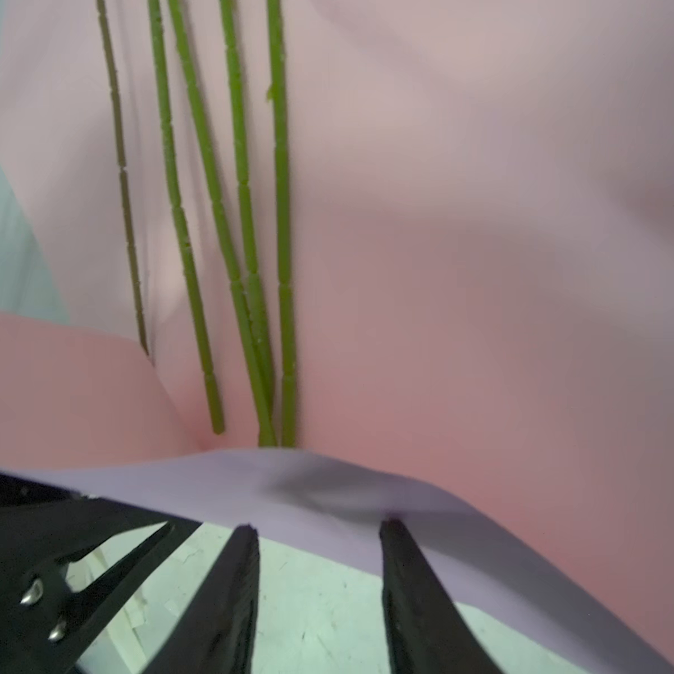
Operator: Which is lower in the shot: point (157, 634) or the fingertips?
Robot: Point (157, 634).
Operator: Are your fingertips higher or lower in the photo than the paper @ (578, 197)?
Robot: Lower.
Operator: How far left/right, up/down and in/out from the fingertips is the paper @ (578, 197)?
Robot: 6.6cm to the right, 7.2cm up, 3.4cm forward.
